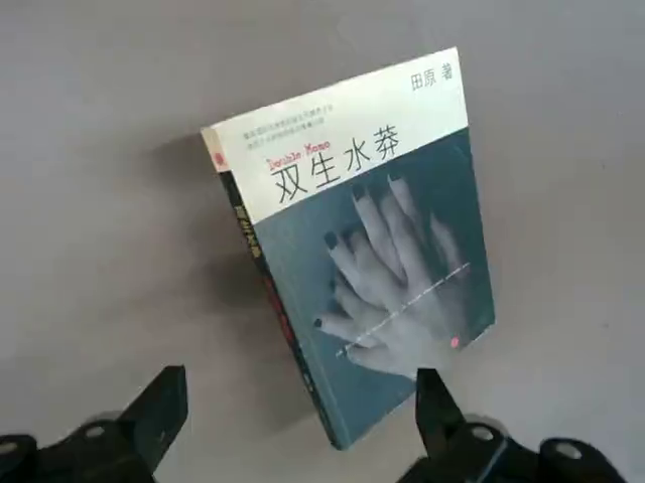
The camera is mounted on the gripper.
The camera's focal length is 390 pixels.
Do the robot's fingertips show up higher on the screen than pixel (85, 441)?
yes
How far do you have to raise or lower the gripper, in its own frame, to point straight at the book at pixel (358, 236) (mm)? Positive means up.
47
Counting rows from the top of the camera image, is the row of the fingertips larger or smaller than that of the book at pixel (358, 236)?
larger
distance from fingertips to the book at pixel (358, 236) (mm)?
98
